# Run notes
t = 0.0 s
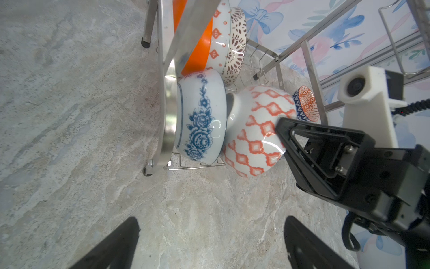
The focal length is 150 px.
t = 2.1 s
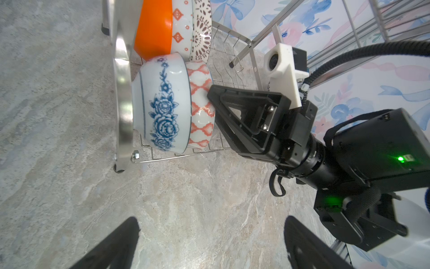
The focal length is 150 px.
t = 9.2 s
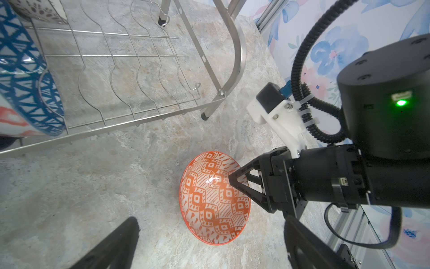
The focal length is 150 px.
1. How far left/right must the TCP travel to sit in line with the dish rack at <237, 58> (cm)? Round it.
right by 4
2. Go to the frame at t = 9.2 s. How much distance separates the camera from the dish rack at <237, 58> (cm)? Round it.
21
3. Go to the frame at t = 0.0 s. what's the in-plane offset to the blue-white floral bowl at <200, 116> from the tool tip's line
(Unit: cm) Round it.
left by 1 / up by 4
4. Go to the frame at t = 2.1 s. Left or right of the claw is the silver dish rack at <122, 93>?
left
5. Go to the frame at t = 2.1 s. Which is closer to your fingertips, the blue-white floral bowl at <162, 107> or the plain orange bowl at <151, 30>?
blue-white floral bowl
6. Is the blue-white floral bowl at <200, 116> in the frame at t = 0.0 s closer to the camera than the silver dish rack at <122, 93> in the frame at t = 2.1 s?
No
